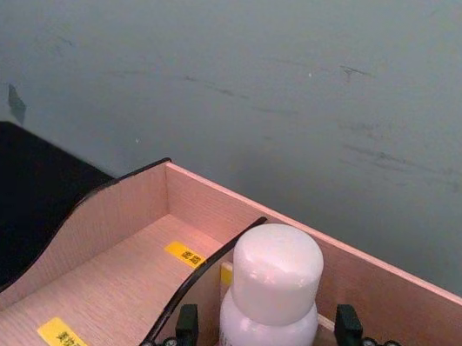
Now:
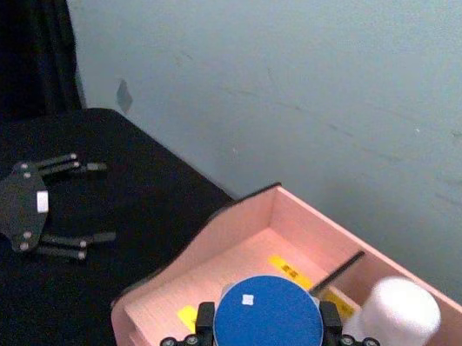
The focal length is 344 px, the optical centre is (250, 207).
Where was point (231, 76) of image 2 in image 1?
[116, 56]
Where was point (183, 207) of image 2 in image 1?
hidden
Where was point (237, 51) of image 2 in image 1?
[114, 25]
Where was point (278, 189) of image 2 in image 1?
[168, 165]
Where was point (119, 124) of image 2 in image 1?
[14, 136]
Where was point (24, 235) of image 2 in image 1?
out of view
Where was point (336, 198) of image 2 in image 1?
[247, 173]
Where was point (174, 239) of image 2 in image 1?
hidden
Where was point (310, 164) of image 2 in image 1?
[213, 140]
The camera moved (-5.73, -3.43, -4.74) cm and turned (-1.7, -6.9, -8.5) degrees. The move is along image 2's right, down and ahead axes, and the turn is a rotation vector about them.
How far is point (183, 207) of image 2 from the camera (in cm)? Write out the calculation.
In image 1: hidden, so can't triangulate
Depth ≈ 52.6 cm
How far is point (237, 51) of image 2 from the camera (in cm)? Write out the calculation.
In image 1: (114, 25)
Lens distortion: small
With the camera's turn undone = (114, 25) rotated by (1.7, 6.9, 8.5) degrees = (186, 3)
Shift in x = 186 − 237 = -51 px
Pixels from centre = 186 − 250 = -64 px
Depth = (focal length × move right − pixels from centre × move ahead) / shift = (344 × (-5.73) − (-64) × (-4.74)) / (-51) = (-1971.12 − 303.36) / (-51) = -2274.48 / (-51) = 44.6 cm
